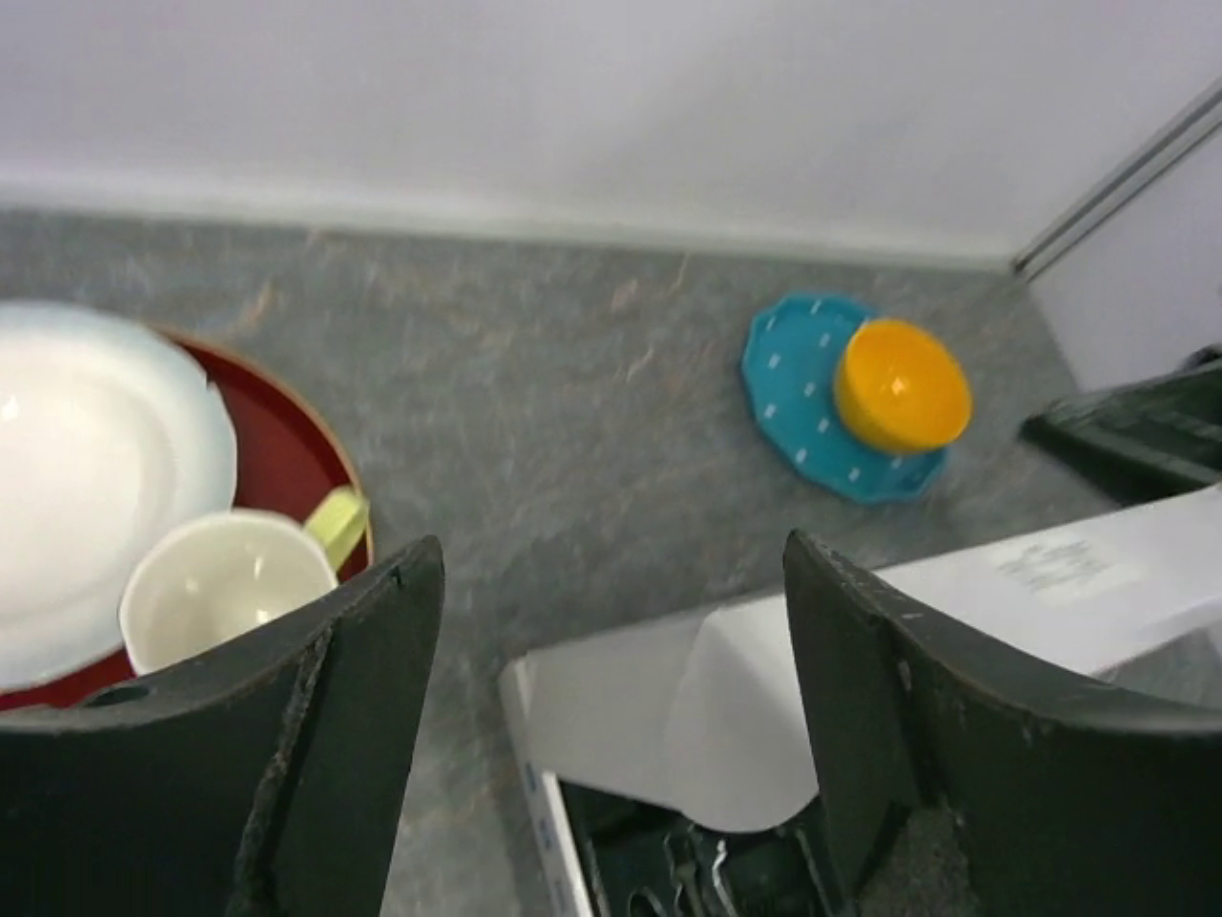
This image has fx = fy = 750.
true width of the orange bowl at <902, 390>	4.4 inches.
depth of the blue plate at <799, 335>	25.4 inches.
less depth (the box at <673, 715> vs the orange bowl at <902, 390>)	The box.
